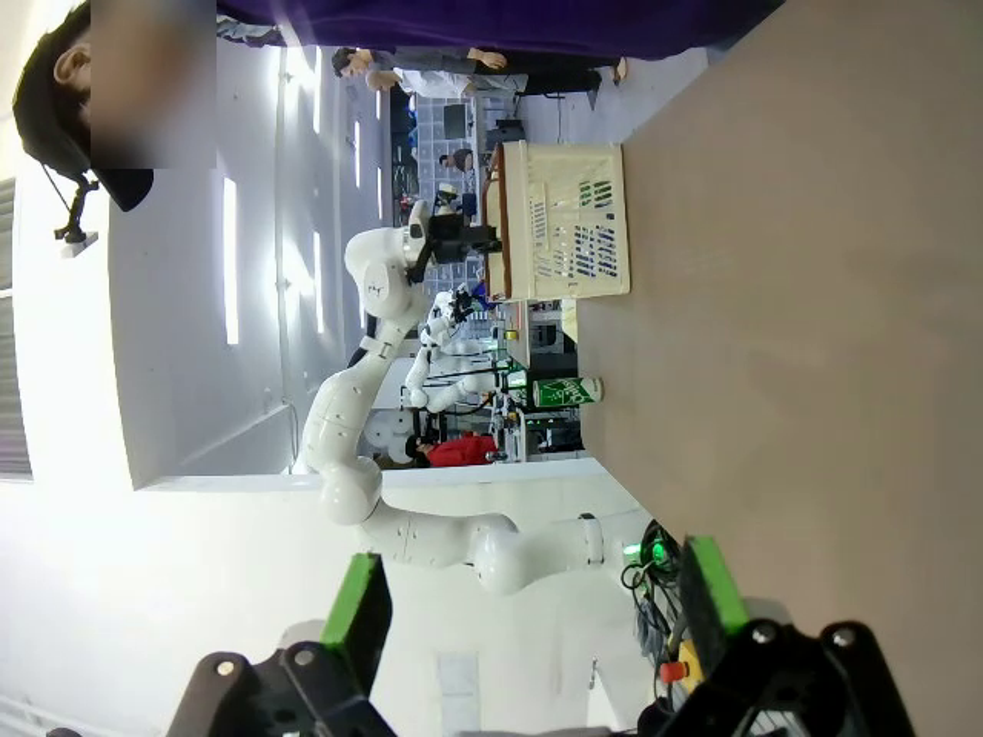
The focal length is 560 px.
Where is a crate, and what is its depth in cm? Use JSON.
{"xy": [564, 191], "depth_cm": 79.6}
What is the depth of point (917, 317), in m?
0.27
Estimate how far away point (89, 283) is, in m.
1.85
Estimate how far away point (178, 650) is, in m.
1.53
